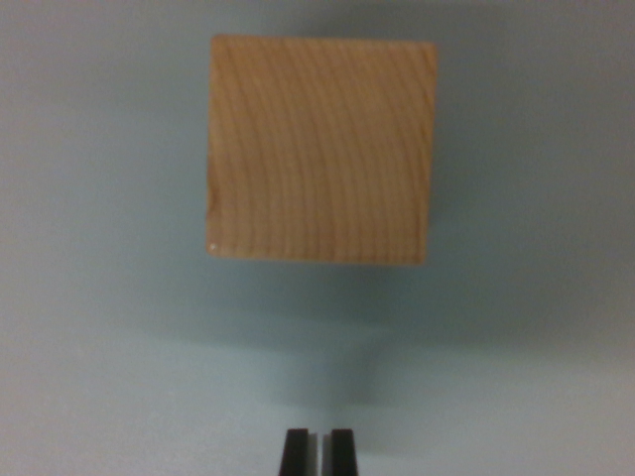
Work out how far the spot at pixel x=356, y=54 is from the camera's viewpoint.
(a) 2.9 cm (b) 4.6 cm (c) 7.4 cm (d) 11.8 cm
(d) 11.8 cm
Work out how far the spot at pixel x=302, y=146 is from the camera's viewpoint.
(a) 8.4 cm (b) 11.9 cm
(b) 11.9 cm
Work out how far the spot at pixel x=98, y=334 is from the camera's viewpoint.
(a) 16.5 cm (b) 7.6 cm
(a) 16.5 cm
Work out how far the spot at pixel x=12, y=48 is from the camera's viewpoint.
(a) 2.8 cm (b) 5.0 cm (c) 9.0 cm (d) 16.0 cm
(d) 16.0 cm
